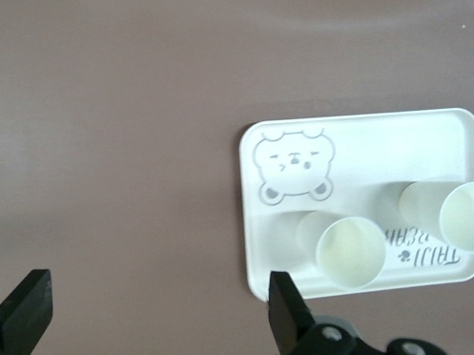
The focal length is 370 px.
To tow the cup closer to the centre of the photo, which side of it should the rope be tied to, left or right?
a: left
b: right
a

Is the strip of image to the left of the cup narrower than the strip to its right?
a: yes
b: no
b

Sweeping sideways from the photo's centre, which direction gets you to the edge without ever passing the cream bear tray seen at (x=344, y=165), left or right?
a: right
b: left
b

